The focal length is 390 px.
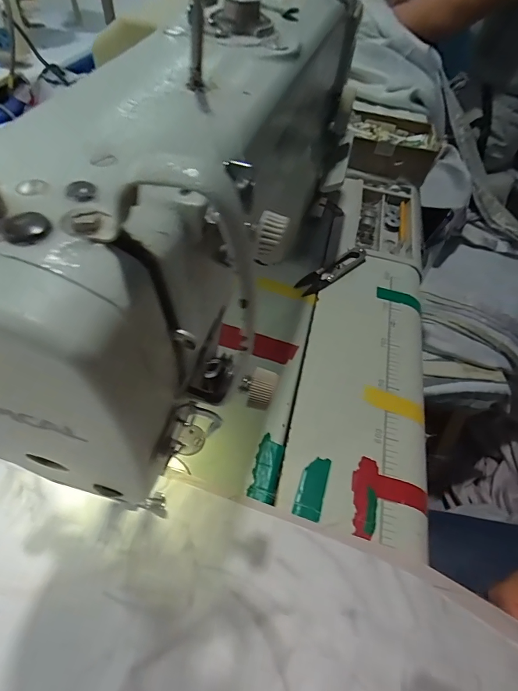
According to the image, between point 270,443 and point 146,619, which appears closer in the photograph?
point 146,619

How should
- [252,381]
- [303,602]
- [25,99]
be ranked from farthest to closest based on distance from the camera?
[25,99], [303,602], [252,381]

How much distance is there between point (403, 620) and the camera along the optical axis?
0.774 feet

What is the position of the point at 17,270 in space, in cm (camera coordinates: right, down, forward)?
(-5.5, -1.7, 8.9)

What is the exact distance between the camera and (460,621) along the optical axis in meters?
0.251

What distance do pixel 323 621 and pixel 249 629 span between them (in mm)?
44

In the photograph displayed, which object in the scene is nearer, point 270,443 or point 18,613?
point 18,613

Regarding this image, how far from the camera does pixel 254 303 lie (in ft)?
1.247

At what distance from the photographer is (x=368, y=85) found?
826 mm

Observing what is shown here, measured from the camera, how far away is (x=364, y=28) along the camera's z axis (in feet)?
2.963

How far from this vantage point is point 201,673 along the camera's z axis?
0.213 meters

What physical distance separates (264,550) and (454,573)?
10.44 inches

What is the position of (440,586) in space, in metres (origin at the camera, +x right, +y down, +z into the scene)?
(0.121, 0.160, 0.259)

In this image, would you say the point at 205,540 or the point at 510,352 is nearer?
the point at 205,540

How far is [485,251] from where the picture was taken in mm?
970

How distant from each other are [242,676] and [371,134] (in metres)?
0.665

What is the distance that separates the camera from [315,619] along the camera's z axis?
0.760 ft

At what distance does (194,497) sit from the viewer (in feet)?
0.886

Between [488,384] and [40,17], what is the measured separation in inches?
53.13

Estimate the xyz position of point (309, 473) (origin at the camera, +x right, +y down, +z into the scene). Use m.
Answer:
(0.038, 0.095, 0.289)

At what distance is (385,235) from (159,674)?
49.4cm

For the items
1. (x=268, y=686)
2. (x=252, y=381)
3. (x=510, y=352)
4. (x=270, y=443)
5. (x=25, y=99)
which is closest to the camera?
(x=252, y=381)

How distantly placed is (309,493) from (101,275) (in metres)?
0.234
